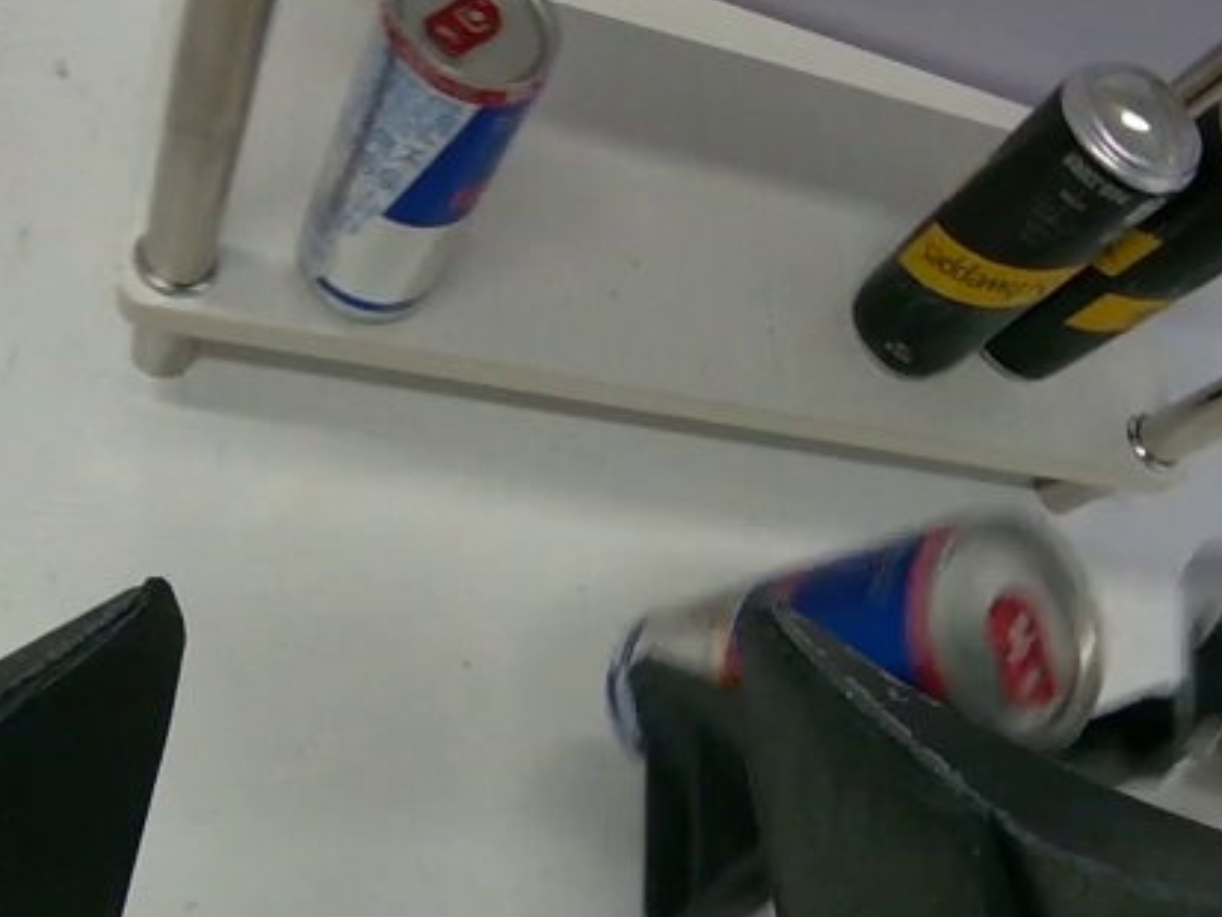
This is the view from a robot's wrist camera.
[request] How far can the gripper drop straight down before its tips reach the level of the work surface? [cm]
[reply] 30 centimetres
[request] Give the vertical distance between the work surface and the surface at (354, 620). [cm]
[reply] 0 centimetres
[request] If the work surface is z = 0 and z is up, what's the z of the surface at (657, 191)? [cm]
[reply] 6 centimetres
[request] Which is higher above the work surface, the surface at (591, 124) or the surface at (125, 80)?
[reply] the surface at (591, 124)
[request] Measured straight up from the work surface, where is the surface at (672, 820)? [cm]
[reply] 17 centimetres
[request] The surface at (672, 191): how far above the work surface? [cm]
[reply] 6 centimetres
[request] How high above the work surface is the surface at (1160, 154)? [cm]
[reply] 21 centimetres
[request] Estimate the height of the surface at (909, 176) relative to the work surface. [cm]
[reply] 6 centimetres
